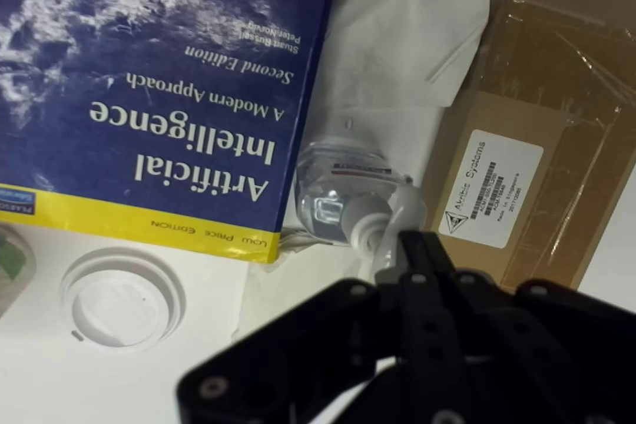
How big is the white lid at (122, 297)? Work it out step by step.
Actual span: about 8.4 cm
Endpoints: (122, 249), (122, 352)
Apparent span = 352 - 249 = 103 px
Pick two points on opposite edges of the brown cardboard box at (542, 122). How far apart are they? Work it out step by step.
Actual span: about 13.1 cm
Endpoints: (462, 86), (634, 163)
Apparent span = sqrt((634 - 462)^2 + (163 - 86)^2) = 188 px
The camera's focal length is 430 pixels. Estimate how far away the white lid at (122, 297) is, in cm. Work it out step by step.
Depth = focal length * actual span / apparent span = 430 * 8.4 / 103 = 35.1 cm
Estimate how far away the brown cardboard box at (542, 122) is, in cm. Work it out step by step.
Depth = focal length * actual span / apparent span = 430 * 13.1 / 188 = 30.0 cm
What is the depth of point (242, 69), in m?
0.261
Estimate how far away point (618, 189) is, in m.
0.308
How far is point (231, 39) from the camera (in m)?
0.254
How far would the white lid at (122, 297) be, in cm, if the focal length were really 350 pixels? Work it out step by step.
Depth = focal length * actual span / apparent span = 350 * 8.4 / 103 = 28.5 cm
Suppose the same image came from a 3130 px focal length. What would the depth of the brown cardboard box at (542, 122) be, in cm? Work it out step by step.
Depth = focal length * actual span / apparent span = 3130 * 13.1 / 188 = 218.1 cm
